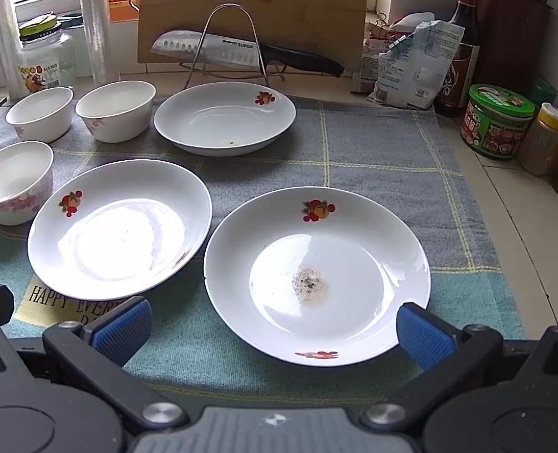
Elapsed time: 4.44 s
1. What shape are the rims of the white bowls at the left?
The rims of the white bowls are round.
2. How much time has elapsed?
The elapsed time is 4.44 s.
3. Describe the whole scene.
White plates and bowls, some with small floral decorations, are set out on a cloth on a countertop. Behind them are a large knife, a wooden board, and several jars and containers. Dark gripper parts with blue pads show along the bottom edge.
4. From the camera, how far is the brown stain located at column 311, row 285?
about 312 mm
5. I'd like to know the distance between the spot at pixel column 435, row 93 and the brown stain located at column 311, row 285.
about 384 mm
6. depth of the spot at pixel column 373, row 30
about 545 mm
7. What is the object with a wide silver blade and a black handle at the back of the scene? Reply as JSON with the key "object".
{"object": "knife"}
8. Looking at this photo, what's the depth of the spot at pixel column 131, row 176?
about 383 mm
